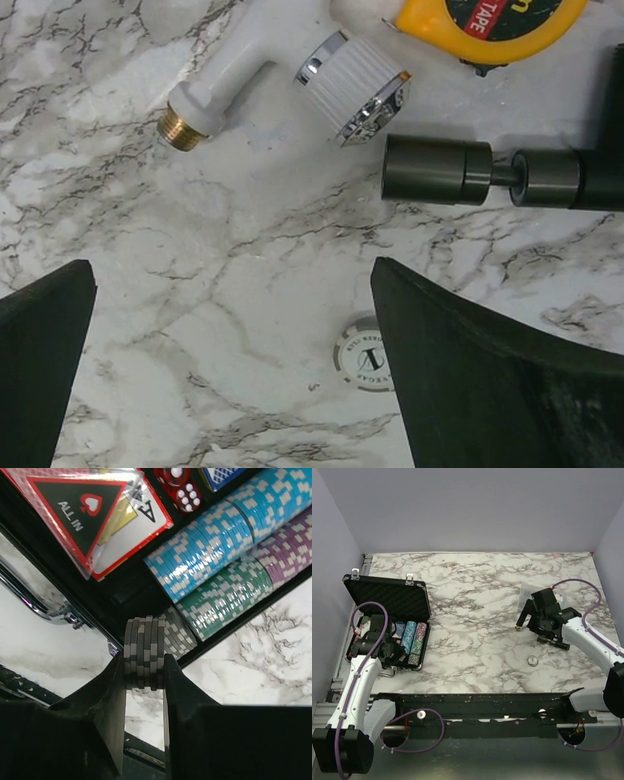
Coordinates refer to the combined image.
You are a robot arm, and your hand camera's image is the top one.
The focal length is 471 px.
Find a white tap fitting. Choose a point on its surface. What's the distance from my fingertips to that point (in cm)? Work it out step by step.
Where the fingertips would meet: pixel (232, 271), depth ~ 14.9 cm
White tap fitting: pixel (283, 53), depth ~ 18.1 cm
Ahead = object depth - fingertip depth = 18.1 - 14.9 = 3.2 cm
Right of the fingertips ~ 1.8 cm
Down from the fingertips ~ -8.0 cm
Straight-line distance = sqrt(ahead**2 + right**2 + down**2) = sqrt(3.2**2 + 1.8**2 + (-8.0)**2) = 8.8 cm
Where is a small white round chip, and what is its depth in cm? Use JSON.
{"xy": [366, 353], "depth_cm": 23.6}
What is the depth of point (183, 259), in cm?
25.3
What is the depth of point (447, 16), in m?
0.169
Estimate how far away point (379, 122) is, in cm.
17.3
